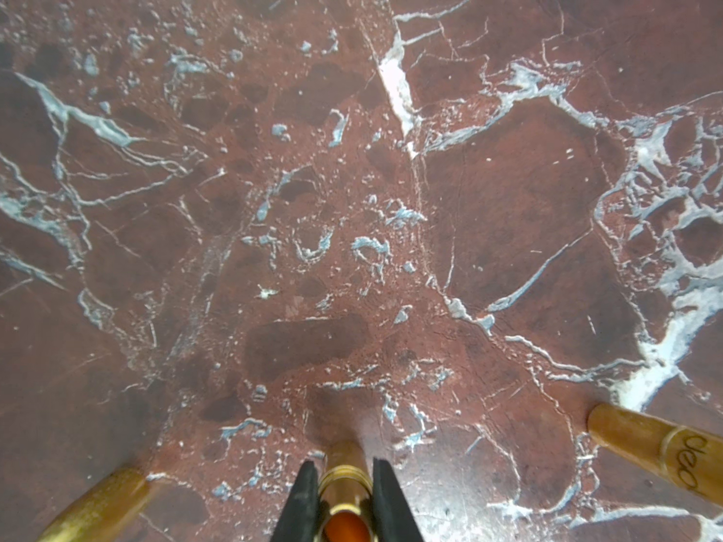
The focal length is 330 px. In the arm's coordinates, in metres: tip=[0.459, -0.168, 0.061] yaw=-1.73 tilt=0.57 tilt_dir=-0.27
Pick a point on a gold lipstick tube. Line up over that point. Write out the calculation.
Gold lipstick tube: pixel (718, 476)
Where the gripper would land: (344, 472)
Gap right in the picture ≈ 0.112 m
Gap up in the picture ≈ -0.002 m
Picture right, in the arm's axes = (cos(yaw), sin(yaw)) = (cos(-1.73), sin(-1.73)) = (-0.159, -0.987)
Picture up, in the arm's axes = (-sin(yaw), cos(yaw)) = (0.987, -0.159)
Move = gap right × picture right + gap up × picture up = 0.112 × (-0.159, -0.987) + (-0.002) × (0.987, -0.159) = (-0.020, -0.110) m
Goal = tip + move = (0.459, -0.168) + (-0.020, -0.110) = (0.439, -0.278) m
Distance to move = √((-0.020)² + (-0.110)²) = 0.112 m
Lined up before the move (within 0.02 m)? 0.112 ≥ 0.02, so no
